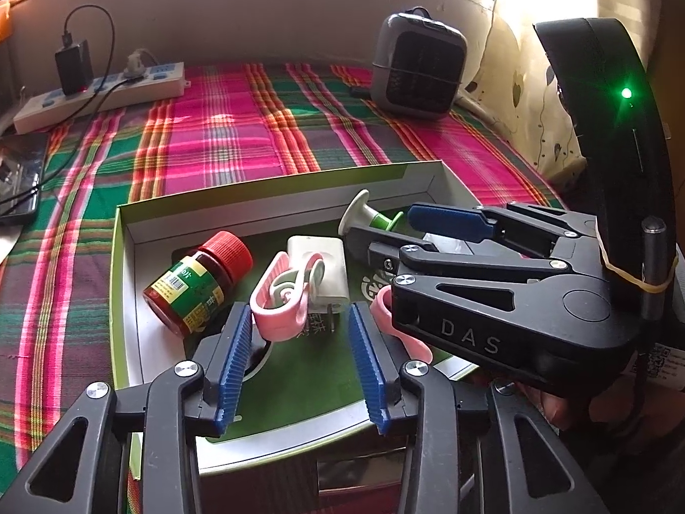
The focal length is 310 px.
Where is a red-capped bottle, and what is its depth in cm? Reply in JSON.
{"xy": [195, 286], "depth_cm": 13.6}
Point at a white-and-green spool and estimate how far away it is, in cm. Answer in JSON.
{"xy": [366, 217], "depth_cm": 18.7}
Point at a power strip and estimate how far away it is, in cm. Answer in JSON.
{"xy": [120, 99], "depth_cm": 30.6}
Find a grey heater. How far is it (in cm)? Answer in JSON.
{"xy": [418, 68], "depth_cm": 30.8}
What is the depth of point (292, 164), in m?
0.258
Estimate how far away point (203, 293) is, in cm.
13.7
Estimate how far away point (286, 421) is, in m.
0.125
